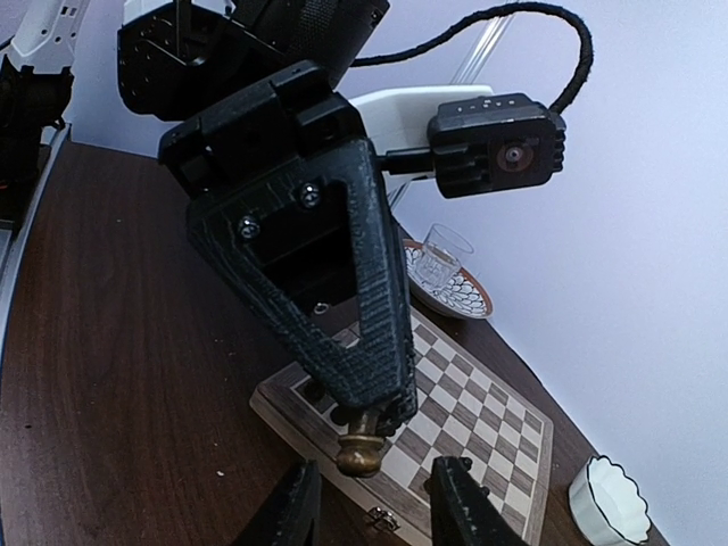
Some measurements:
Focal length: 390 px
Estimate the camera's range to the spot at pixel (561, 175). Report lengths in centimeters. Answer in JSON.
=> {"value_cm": 64.7}
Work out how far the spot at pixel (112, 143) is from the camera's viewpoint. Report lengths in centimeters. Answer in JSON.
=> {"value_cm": 52.9}
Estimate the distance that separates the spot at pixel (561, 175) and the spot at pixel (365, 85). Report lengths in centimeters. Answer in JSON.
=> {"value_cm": 42.2}
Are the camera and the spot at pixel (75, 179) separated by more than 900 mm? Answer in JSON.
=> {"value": false}
